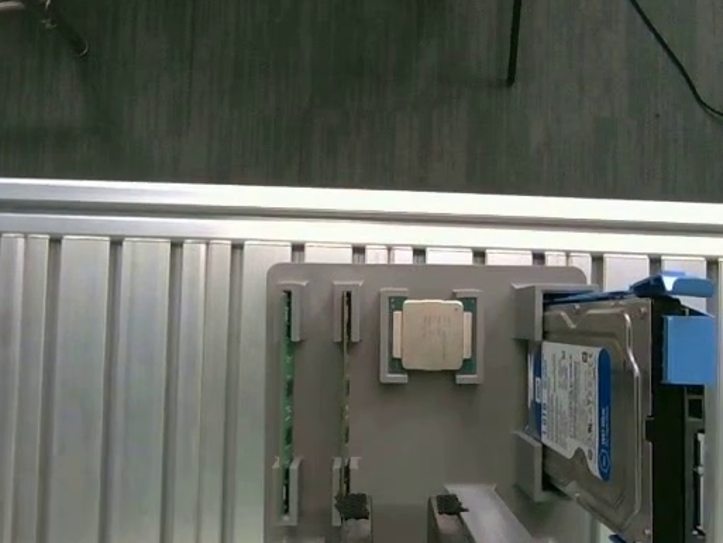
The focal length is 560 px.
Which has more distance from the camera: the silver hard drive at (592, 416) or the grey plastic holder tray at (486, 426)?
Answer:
The grey plastic holder tray.
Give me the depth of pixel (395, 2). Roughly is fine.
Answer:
126 cm.
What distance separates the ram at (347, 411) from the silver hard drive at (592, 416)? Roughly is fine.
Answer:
15 cm.
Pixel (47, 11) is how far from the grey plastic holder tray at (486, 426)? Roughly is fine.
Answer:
117 cm.
